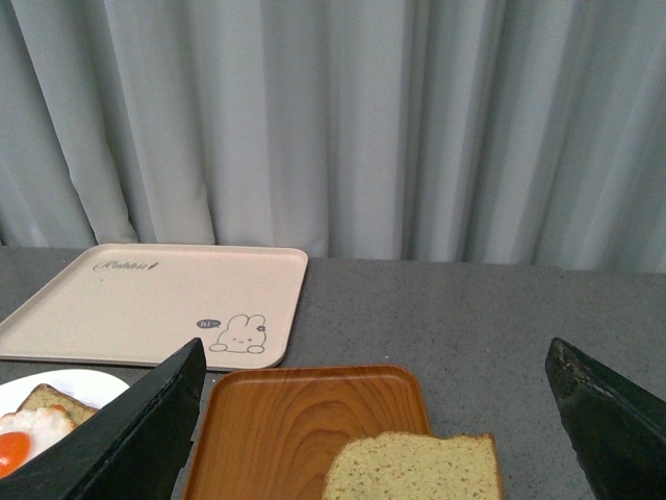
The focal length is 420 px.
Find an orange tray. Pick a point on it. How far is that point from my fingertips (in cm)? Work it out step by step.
Where the fingertips would meet: at (366, 348), depth ≈ 10.0 cm
Orange tray: at (297, 418), depth ≈ 41.8 cm
Ahead = object depth − fingertip depth = 41.8 − 10.0 = 31.8 cm
Right of the fingertips ≈ -4.5 cm
Down from the fingertips ≈ 14.3 cm
Total distance = √(ahead² + right² + down²) = √(31.8² + (-4.5)² + 14.3²) = 35.2 cm
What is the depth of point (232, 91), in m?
0.560
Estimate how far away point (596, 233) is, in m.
0.630
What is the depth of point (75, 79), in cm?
55.5
